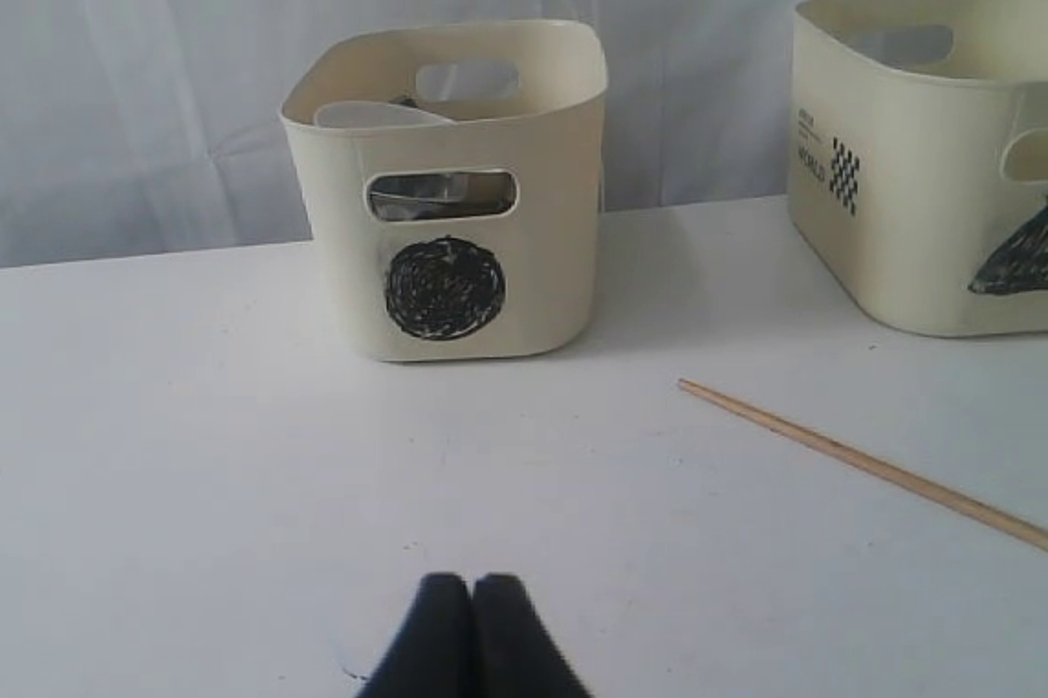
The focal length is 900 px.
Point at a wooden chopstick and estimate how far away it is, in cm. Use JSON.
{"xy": [1021, 530], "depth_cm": 36.8}
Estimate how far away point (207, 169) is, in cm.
75.6
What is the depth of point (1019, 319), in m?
0.484
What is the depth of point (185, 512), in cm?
43.0
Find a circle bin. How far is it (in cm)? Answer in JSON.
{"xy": [484, 273], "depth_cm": 48.6}
